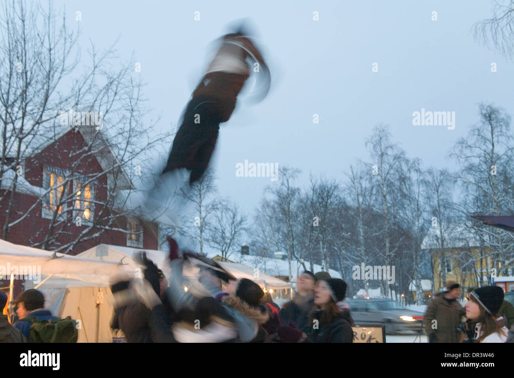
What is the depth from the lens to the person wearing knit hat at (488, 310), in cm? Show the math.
Edges: (485, 286), (485, 343)
Actual size parallel to the image plane: about 34.4 cm
Size in the image = 343 - 286 = 57 px
Focal length: about 480 px
Distance = focal length * actual size / size in the image = 480 * 34.4 / 57 = 289.7 cm
